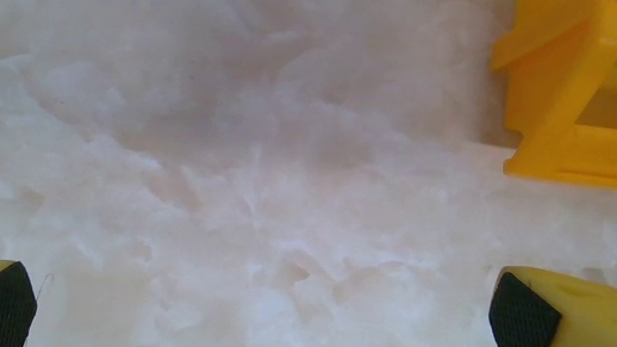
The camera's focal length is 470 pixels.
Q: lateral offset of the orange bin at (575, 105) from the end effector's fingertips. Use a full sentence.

The left/right displacement of the orange bin at (575, 105) relative to the tool tip is 112 mm right.

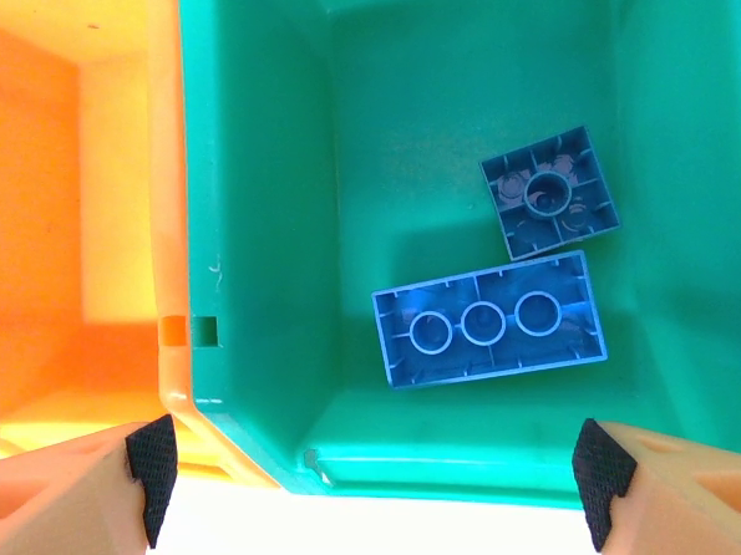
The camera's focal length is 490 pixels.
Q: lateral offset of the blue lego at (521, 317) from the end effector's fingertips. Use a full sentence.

The left/right displacement of the blue lego at (521, 317) relative to the tool tip is 44 mm right.

